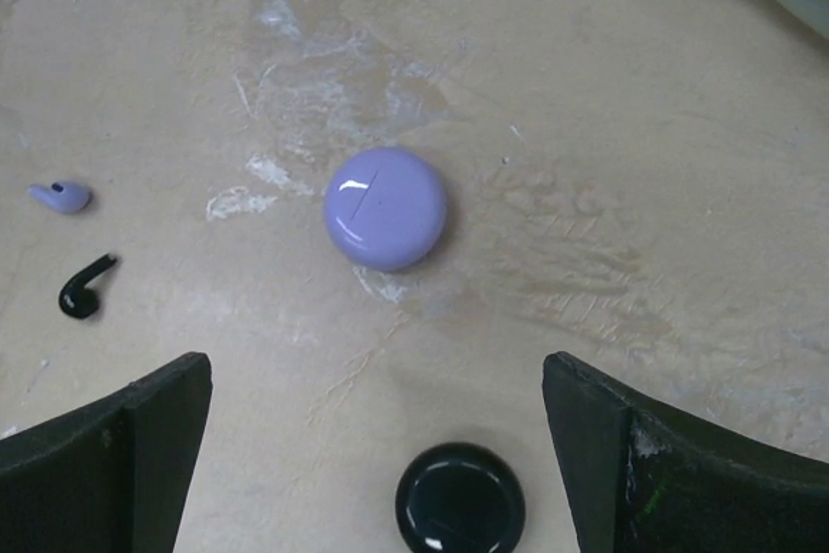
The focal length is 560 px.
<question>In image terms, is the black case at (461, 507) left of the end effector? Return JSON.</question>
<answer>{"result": false}</answer>
